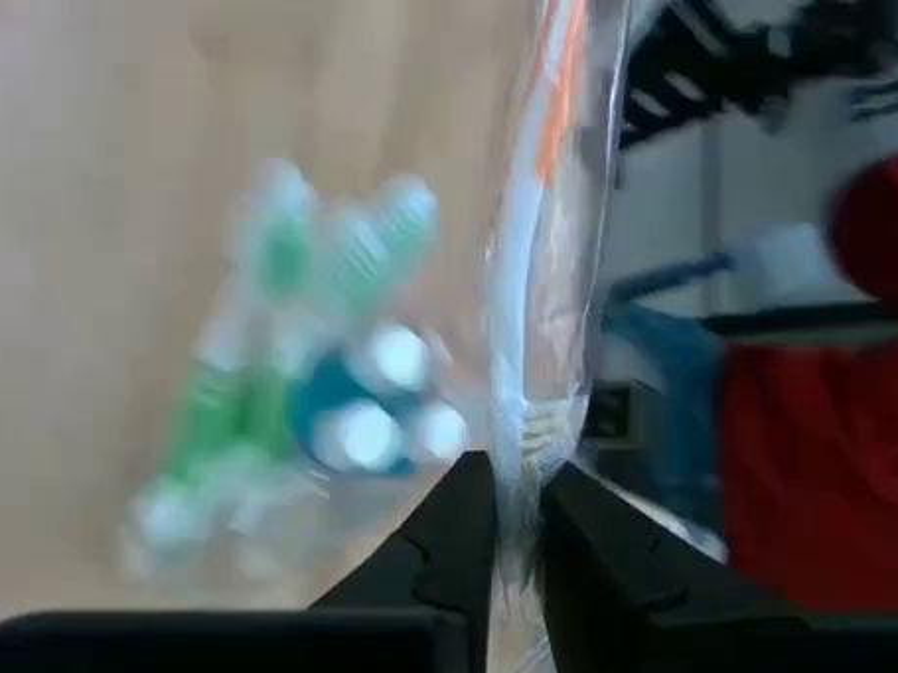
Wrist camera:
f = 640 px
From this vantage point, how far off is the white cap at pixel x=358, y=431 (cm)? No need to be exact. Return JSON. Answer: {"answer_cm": 23}
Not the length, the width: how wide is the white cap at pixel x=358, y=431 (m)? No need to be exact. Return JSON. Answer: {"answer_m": 0.03}
